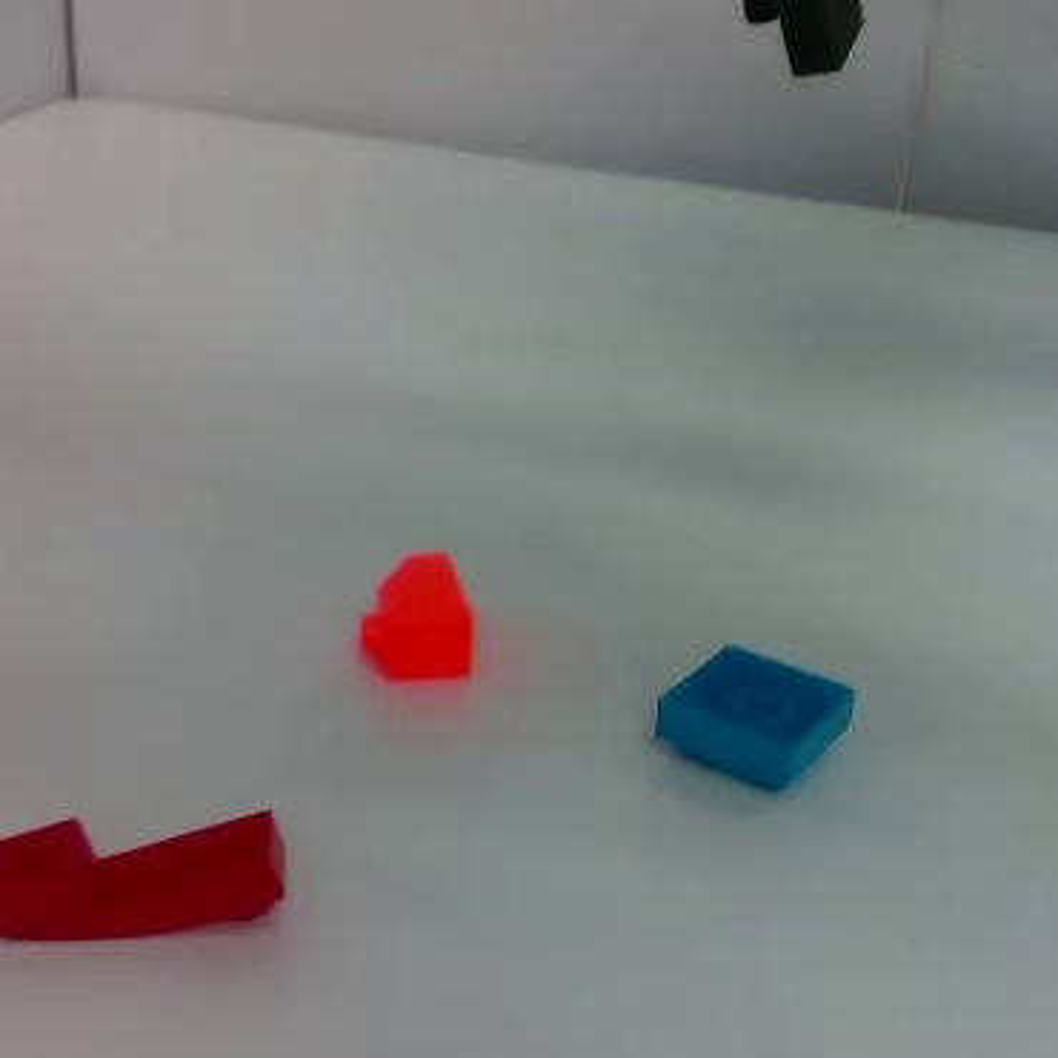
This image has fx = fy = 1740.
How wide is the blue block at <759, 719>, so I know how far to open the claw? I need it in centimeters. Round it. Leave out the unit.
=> 3
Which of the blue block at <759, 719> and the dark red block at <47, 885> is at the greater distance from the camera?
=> blue block
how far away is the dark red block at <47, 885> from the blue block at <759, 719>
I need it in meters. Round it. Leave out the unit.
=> 0.14
